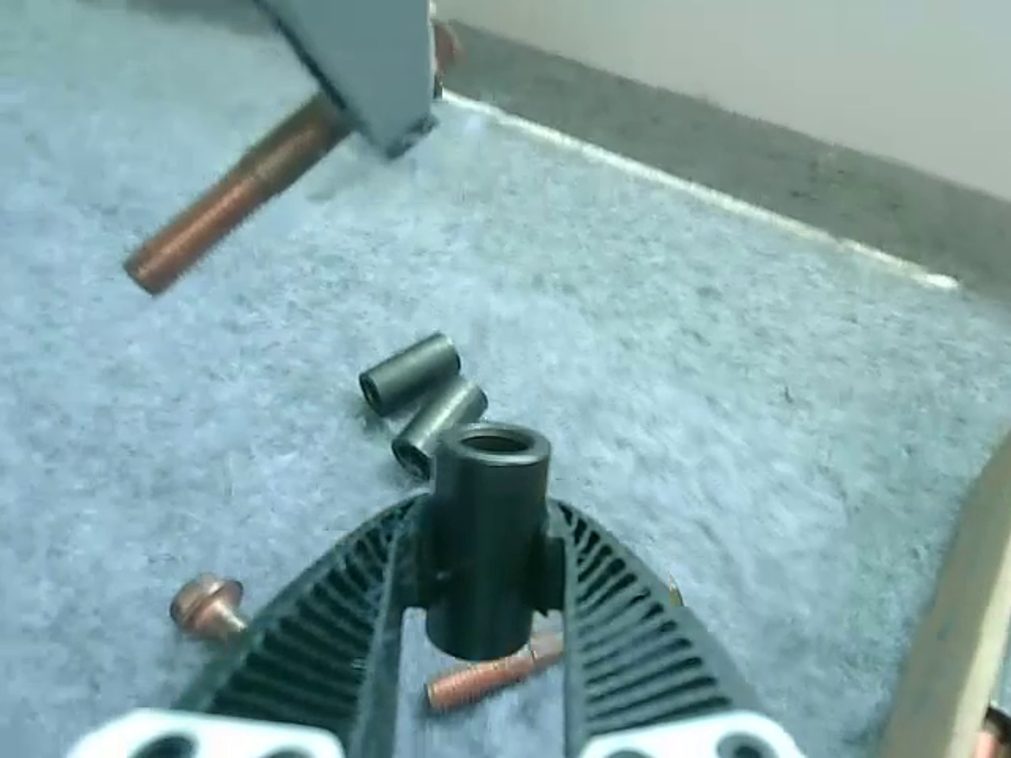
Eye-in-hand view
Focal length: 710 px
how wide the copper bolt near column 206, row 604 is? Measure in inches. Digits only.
0.7
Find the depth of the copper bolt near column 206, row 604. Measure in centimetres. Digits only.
19.2
